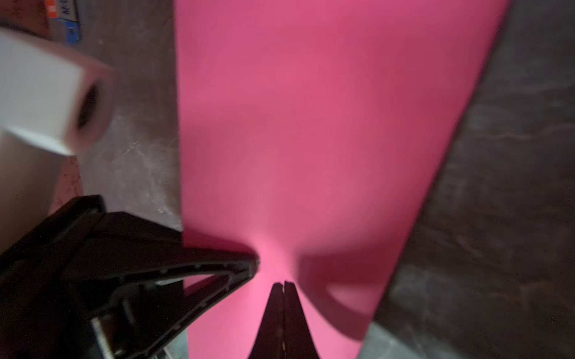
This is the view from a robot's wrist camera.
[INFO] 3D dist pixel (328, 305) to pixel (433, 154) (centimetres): 7
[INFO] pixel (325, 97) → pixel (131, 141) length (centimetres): 22
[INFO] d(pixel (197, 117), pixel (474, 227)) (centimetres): 11
